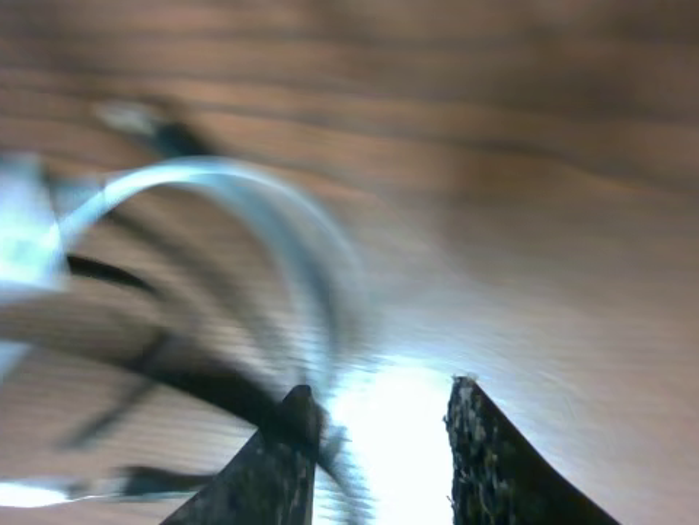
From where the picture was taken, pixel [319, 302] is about 18.3cm away.
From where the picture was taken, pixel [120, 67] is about 19.7cm away.
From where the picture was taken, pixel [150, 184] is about 19.7cm away.
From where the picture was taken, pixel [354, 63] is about 17.2cm away.
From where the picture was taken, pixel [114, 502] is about 21.5cm away.
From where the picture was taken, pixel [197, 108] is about 18.9cm away.
